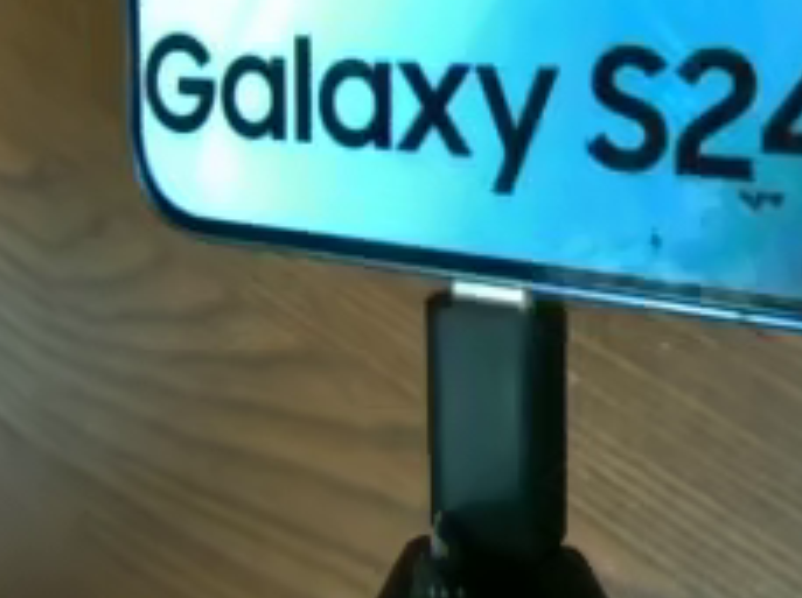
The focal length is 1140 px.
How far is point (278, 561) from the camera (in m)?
0.302
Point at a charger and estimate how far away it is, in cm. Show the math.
Position in the image: (495, 417)
Edge pixels: (495, 288), (495, 554)
Size in the image = 554 - 288 = 266 px
True size ≈ 2.0 cm
Distance = focal length · true size / size in the image = 1140 · 2.0 / 266 = 8.6 cm
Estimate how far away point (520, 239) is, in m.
0.083
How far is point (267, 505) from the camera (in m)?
0.306
